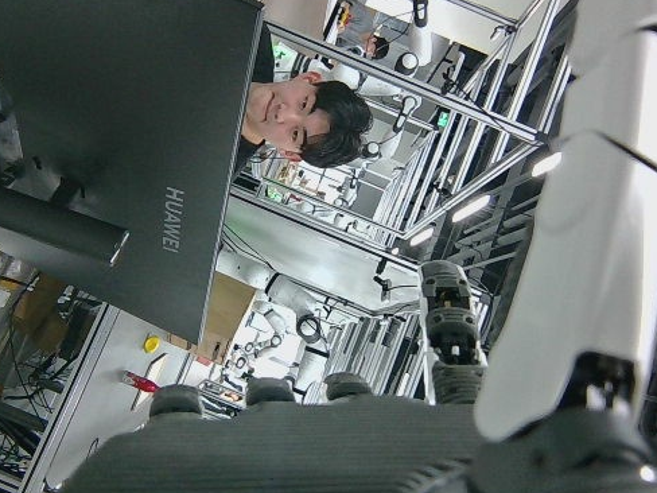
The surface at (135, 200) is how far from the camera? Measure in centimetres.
63.9 centimetres.
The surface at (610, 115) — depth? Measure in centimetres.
8.4 centimetres.
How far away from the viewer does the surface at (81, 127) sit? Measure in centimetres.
58.5 centimetres.
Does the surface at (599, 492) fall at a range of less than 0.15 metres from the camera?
Yes.
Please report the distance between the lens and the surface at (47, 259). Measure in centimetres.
80.8 centimetres.
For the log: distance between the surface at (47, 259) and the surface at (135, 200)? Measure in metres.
0.248 metres.
